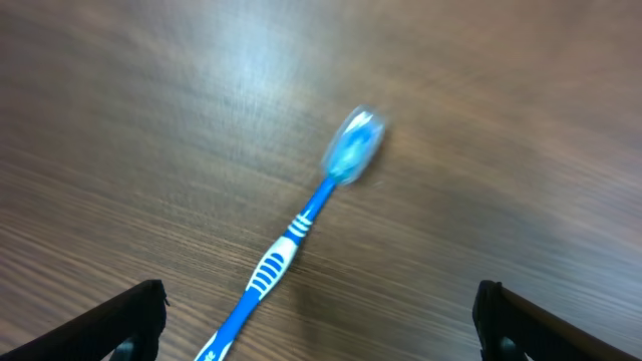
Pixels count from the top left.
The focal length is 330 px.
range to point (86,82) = 18 centimeters
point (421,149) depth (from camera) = 16 centimeters
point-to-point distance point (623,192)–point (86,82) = 28 centimeters
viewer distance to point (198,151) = 18 centimeters
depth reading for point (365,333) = 18 centimeters
